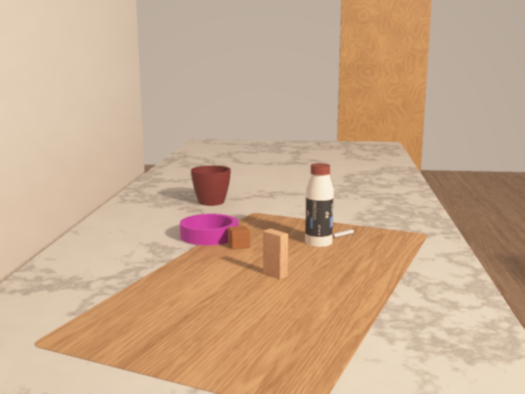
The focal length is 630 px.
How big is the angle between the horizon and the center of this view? 15 degrees
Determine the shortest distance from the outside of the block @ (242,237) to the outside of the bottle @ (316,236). 89 millimetres
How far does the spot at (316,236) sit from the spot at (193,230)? 189 millimetres
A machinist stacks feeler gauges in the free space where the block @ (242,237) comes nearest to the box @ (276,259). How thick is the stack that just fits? 99 millimetres
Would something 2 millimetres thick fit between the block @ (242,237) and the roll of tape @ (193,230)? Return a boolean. True
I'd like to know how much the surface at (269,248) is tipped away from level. 90 degrees
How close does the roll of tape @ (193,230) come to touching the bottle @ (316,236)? 108 millimetres
